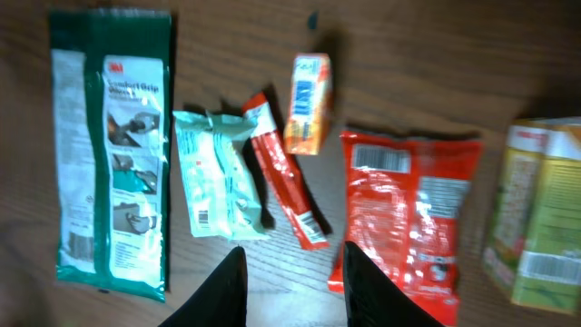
- fingertip plane to the red-orange bag at <408, 173> (meters): 0.14
- the small orange packet at <310, 109> left/right of gripper: right
- the red-orange bag at <408, 173> lateral offset from jaws (meters): right: 0.09
- the small orange packet at <310, 109> forward offset from the jaw tips along the approach axis (meters): 0.14
